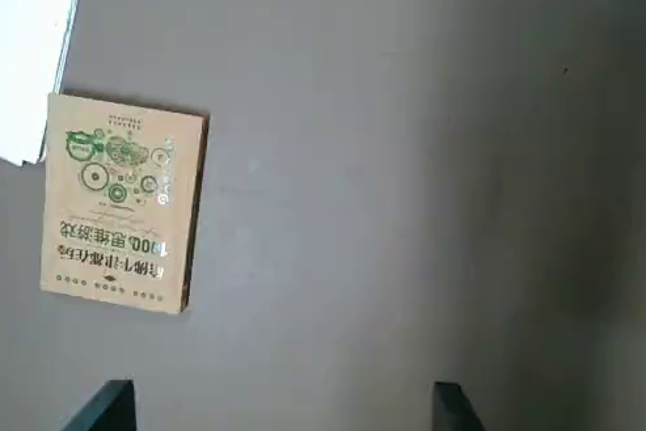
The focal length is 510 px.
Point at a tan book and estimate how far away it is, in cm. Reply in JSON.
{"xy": [123, 164], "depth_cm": 55.8}
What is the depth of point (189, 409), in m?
0.64
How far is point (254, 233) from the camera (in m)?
0.58
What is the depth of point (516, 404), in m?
0.61
